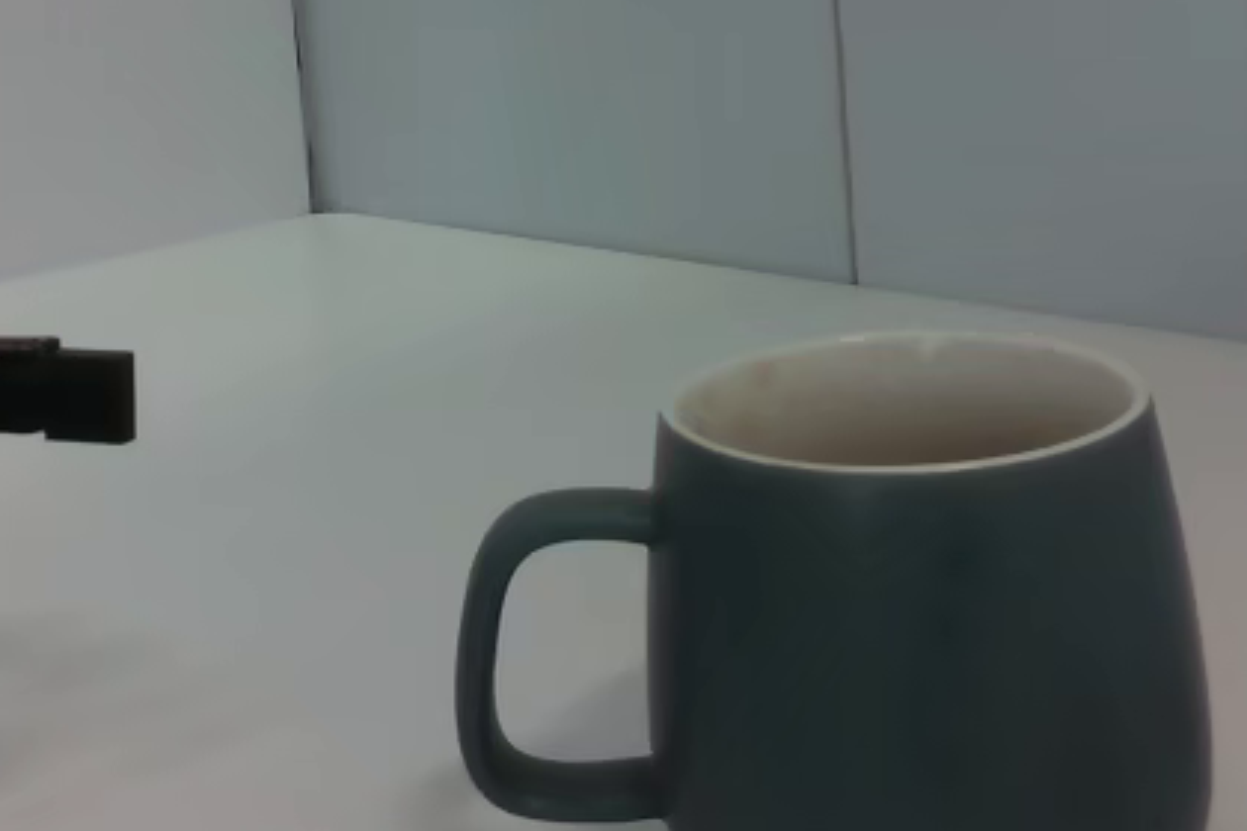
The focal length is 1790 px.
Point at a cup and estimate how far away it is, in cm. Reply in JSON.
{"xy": [930, 621], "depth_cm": 26.8}
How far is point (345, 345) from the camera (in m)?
0.720
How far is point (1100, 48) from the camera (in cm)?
61.8
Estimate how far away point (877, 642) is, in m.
0.270
